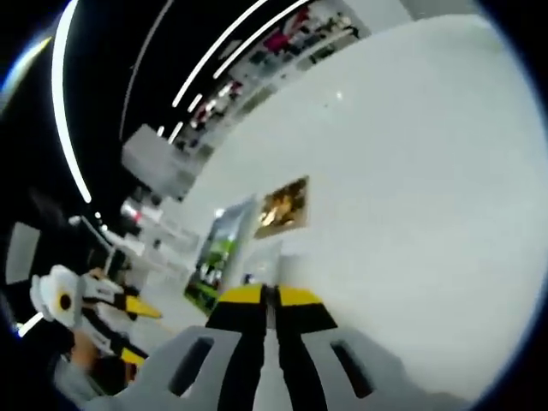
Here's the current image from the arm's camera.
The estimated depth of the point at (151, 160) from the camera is 139.4 in.
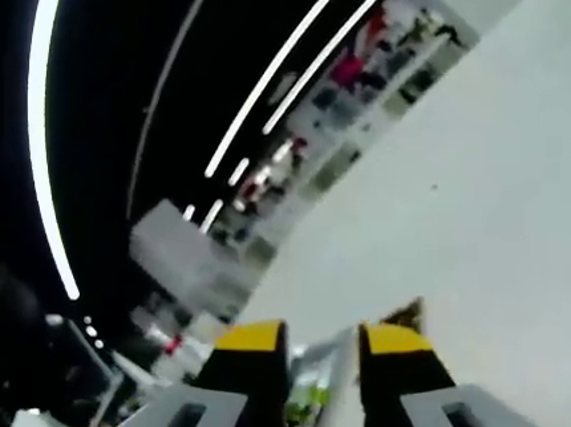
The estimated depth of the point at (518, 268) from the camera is 5.0 in.
